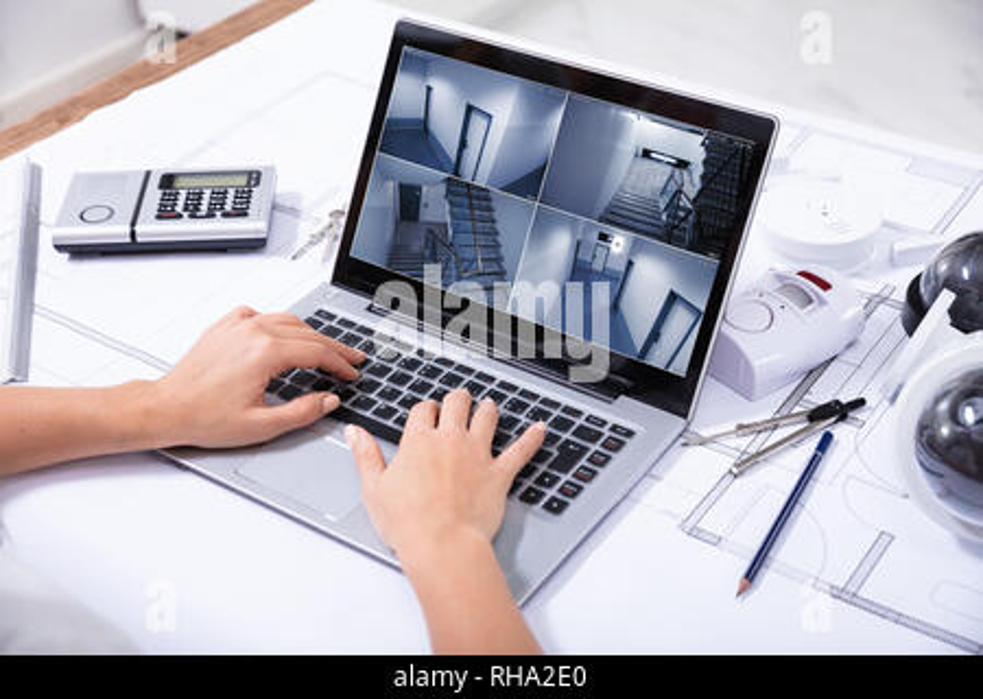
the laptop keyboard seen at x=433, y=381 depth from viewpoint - 113.0 cm
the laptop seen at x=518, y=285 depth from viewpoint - 114.9 cm
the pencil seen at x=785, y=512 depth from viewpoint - 105.1 cm
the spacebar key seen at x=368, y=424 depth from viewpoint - 109.5 cm
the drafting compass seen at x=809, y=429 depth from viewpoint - 111.8 cm
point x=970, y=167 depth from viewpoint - 141.8 cm
